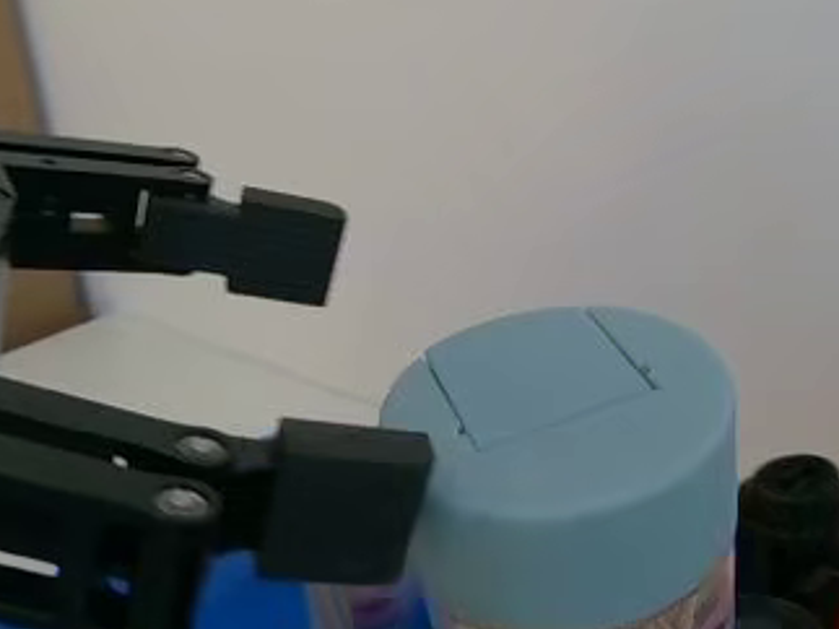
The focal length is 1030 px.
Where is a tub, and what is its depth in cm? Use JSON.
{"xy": [575, 586], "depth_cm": 12.3}
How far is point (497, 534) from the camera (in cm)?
12.1
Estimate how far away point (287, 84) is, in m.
0.605
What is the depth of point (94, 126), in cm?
72.4
